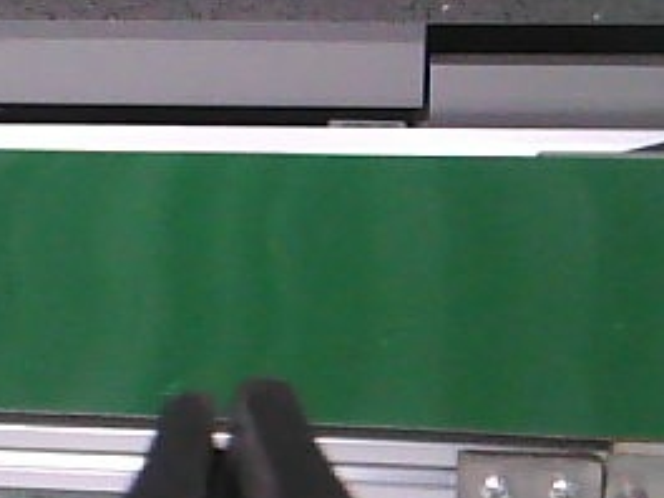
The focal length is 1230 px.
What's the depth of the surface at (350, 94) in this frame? 0.599m
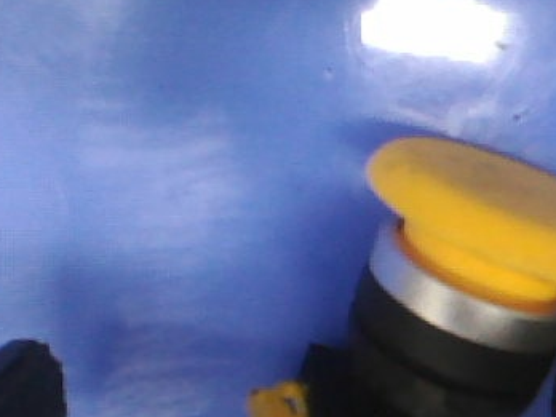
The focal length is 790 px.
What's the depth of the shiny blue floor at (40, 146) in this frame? 0.119m
